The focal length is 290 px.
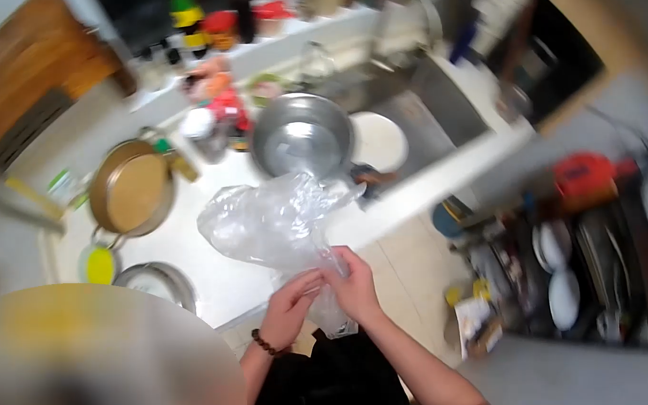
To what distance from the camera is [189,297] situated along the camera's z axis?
659 mm

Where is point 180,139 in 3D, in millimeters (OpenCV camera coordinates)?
(-368, -168, 679)

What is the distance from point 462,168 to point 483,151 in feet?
0.39

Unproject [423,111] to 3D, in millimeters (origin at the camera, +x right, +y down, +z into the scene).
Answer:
(415, -385, 1136)

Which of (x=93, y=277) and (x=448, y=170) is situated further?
(x=448, y=170)

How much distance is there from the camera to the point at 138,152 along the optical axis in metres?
0.76

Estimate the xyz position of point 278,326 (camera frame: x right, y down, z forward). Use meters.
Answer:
(-0.066, 0.181, 0.398)

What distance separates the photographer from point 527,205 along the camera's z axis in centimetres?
98.4

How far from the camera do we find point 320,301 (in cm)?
48.0

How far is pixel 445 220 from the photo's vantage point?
1.54 m

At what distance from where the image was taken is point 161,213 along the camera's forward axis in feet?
2.39

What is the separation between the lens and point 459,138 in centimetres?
104.1

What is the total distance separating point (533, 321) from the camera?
1094 mm

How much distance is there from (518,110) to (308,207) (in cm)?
94.6

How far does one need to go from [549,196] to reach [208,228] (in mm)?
1075

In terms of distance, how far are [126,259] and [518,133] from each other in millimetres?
1347

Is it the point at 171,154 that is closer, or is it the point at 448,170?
the point at 171,154

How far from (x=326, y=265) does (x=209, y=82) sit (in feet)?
1.84

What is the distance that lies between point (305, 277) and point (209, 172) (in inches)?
19.23

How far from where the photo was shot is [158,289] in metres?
0.62
